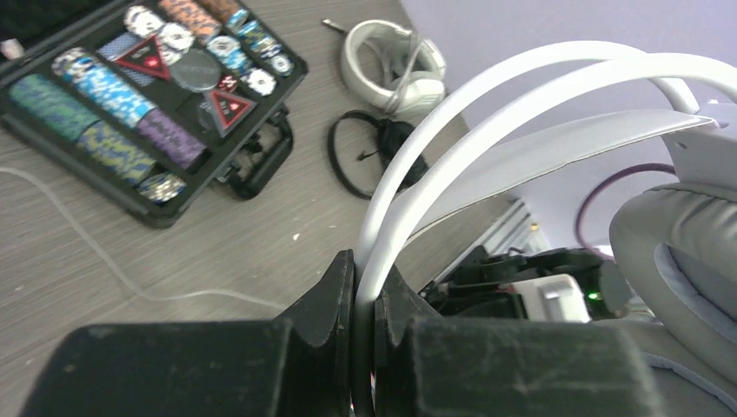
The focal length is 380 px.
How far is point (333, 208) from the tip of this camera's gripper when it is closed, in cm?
46.1

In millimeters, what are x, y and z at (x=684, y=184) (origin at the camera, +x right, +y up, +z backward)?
(127, 11, -149)

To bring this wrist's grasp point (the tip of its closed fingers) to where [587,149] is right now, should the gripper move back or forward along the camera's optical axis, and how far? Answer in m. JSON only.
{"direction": "back", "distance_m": 0.032}

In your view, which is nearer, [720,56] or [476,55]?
[720,56]

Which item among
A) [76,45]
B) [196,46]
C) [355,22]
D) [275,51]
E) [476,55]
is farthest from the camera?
[476,55]

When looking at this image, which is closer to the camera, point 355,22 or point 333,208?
point 333,208

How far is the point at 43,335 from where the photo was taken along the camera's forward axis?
0.376 meters

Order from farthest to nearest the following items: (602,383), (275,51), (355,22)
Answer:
(355,22)
(275,51)
(602,383)

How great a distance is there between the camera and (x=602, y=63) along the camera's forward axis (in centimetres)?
9.4

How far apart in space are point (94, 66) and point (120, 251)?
0.206 metres

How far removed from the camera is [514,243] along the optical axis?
2.770 ft

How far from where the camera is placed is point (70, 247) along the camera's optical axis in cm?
40.6

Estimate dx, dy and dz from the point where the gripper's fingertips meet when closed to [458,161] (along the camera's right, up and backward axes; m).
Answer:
(0.024, 0.030, 0.058)

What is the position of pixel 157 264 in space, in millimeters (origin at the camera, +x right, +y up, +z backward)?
(-253, -64, -448)

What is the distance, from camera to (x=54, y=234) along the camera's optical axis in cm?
40.1

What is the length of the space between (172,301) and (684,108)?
1.608ft

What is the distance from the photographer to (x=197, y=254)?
47.6cm

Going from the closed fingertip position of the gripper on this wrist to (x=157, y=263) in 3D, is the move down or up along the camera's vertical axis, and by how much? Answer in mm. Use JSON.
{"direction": "down", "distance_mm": 46}

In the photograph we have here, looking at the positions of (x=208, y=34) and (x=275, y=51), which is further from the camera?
(x=275, y=51)

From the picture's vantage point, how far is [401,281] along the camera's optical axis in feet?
0.342

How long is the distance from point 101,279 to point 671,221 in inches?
19.73

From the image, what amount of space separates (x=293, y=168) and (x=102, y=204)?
0.252 meters

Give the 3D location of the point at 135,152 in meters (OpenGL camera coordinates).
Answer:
(-0.254, 0.064, -0.405)

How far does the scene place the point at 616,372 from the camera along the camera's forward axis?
31 mm

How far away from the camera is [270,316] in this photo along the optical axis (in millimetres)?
508

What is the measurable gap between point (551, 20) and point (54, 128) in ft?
2.560

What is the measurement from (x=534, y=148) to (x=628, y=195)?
77.0 cm
